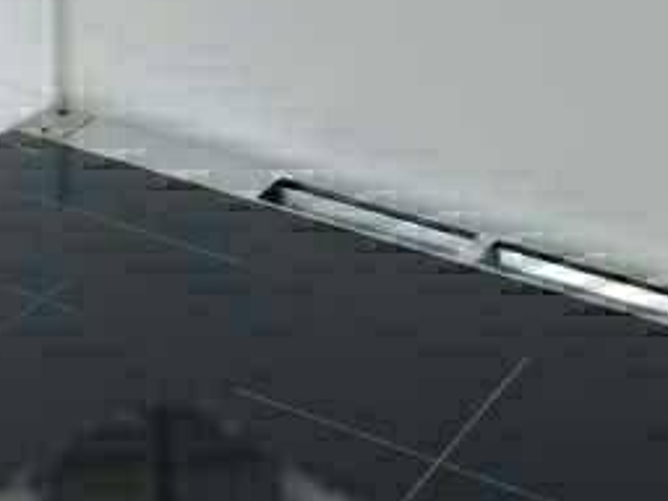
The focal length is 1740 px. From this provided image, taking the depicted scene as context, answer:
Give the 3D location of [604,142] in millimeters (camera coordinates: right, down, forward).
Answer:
(151, -60, 999)

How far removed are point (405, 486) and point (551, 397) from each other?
0.11m

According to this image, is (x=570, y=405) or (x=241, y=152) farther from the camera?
(x=241, y=152)

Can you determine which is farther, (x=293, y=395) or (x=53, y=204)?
(x=53, y=204)

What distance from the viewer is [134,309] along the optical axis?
36.98 inches

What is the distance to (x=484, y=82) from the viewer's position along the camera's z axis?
40.06 inches

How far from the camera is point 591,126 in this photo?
99.9 cm

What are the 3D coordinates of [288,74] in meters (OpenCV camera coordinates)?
(-0.028, -0.107, 1.075)

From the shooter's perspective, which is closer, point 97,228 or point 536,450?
point 536,450

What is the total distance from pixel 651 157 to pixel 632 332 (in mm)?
103

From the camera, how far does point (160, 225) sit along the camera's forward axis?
40.33 inches

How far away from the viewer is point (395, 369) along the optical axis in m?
0.91

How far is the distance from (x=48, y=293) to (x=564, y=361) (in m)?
0.28

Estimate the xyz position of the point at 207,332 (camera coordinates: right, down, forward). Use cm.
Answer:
(-6.7, 4.4, 92.3)

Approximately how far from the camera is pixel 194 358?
35.40 inches

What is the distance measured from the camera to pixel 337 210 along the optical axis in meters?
1.06

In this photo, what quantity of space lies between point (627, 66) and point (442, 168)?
133 millimetres

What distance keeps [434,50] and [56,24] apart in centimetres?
26.6

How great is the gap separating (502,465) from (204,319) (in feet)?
0.63

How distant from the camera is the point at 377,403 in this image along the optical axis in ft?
2.87

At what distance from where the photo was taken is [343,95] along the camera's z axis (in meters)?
1.06
